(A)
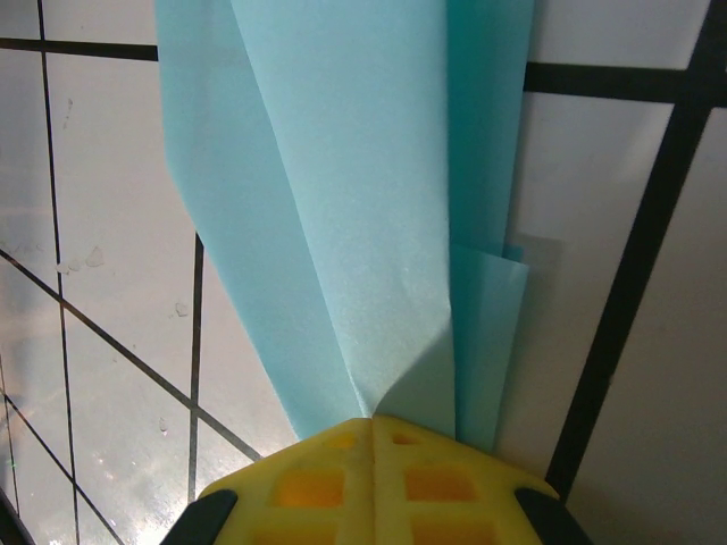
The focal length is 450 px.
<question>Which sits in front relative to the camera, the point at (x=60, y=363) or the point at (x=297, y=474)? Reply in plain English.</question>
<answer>The point at (x=297, y=474) is in front.</answer>
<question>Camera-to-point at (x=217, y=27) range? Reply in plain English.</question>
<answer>That's 10.1 cm.</answer>
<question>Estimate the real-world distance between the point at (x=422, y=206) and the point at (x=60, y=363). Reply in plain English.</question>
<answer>They're about 20.8 cm apart.</answer>
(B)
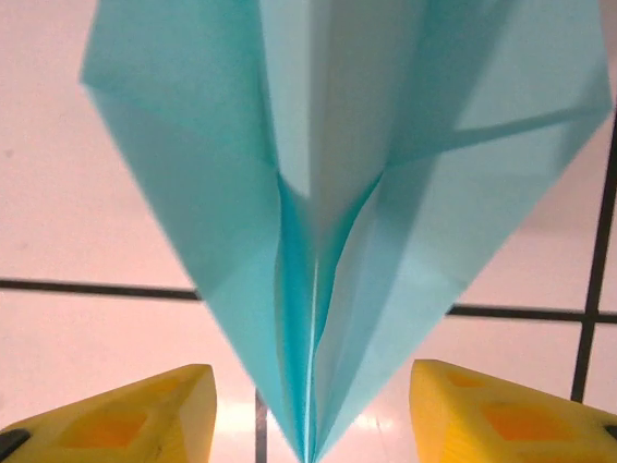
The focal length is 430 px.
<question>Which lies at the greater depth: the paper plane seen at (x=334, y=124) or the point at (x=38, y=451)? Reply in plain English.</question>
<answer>It's the paper plane seen at (x=334, y=124).</answer>
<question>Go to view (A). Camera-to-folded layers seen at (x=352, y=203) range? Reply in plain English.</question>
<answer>I'd estimate 8.1 cm.</answer>
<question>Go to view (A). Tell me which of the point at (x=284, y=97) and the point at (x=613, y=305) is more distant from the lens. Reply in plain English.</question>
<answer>It would be the point at (x=284, y=97).</answer>
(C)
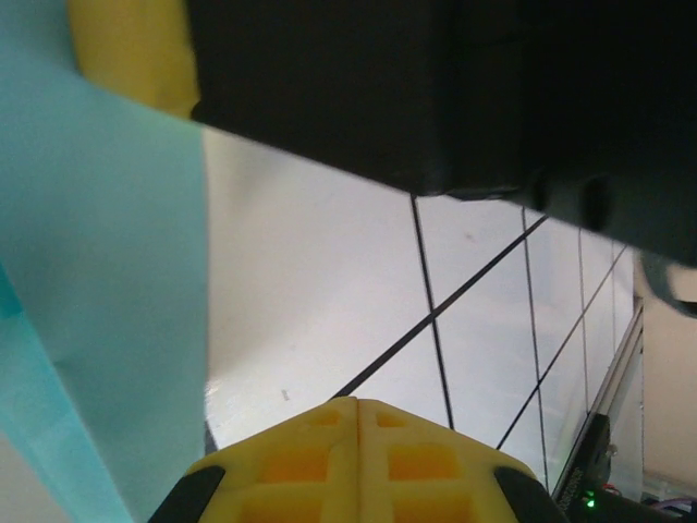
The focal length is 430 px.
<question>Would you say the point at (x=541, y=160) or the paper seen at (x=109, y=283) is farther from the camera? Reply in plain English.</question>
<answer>The paper seen at (x=109, y=283) is further away.</answer>
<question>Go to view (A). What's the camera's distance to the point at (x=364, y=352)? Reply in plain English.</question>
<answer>It's about 8.8 cm away.</answer>
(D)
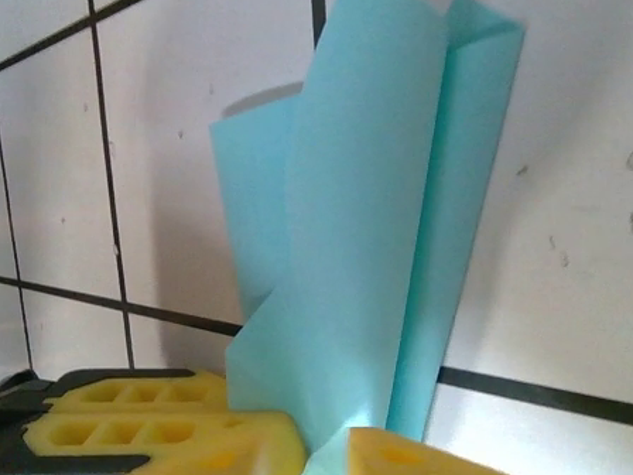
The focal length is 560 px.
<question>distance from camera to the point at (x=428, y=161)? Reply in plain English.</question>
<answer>I'd estimate 10.8 cm.</answer>
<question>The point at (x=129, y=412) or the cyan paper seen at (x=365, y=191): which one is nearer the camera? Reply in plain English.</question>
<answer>The cyan paper seen at (x=365, y=191) is closer to the camera.</answer>
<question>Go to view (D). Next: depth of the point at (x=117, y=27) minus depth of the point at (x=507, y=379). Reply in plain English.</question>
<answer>By about 7.2 cm.</answer>
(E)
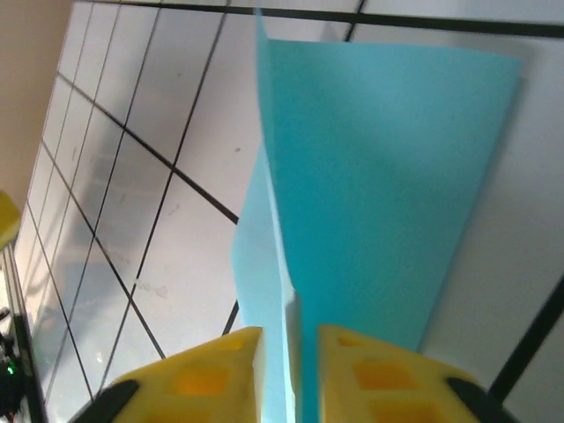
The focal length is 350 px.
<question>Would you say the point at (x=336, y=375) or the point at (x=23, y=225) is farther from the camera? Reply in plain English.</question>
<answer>That would be the point at (x=23, y=225).</answer>
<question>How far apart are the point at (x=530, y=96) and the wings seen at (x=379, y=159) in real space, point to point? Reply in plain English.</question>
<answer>The distance is about 4.4 cm.</answer>
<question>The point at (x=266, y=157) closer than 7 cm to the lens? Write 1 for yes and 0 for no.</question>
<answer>0</answer>
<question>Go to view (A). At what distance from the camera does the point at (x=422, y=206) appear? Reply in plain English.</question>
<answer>About 7.3 cm.</answer>
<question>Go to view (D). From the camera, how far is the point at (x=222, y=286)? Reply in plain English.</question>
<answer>It's roughly 16.0 cm from the lens.</answer>
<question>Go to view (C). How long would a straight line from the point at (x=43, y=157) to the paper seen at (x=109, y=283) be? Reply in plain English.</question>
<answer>Somewhere around 2.6 cm.</answer>
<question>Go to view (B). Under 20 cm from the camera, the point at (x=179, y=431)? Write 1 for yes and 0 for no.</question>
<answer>1</answer>
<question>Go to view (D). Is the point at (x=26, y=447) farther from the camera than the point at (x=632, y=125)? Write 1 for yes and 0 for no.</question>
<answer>1</answer>
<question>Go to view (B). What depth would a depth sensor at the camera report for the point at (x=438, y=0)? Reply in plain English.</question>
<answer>Approximately 11.3 cm.</answer>
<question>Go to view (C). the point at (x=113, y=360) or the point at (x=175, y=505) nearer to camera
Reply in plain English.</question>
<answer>The point at (x=175, y=505) is closer to the camera.</answer>
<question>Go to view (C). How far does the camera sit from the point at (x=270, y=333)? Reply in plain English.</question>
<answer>11.5 cm from the camera.</answer>
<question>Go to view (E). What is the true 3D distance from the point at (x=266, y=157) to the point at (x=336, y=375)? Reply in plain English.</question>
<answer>Straight line: 9.9 cm.</answer>
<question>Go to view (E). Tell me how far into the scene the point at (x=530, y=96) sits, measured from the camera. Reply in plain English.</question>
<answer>Looks like 9.3 cm.</answer>
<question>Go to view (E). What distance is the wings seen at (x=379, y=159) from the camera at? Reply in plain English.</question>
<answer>Roughly 11.7 cm from the viewpoint.</answer>
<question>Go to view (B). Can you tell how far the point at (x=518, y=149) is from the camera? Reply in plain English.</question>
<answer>Roughly 12.2 cm from the viewpoint.</answer>
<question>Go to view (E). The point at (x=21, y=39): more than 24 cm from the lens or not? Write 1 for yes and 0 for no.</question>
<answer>1</answer>
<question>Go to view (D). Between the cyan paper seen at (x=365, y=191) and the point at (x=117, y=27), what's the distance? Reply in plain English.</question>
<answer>Around 12.0 cm.</answer>
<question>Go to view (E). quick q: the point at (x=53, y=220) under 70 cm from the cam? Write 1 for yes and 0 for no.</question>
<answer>1</answer>
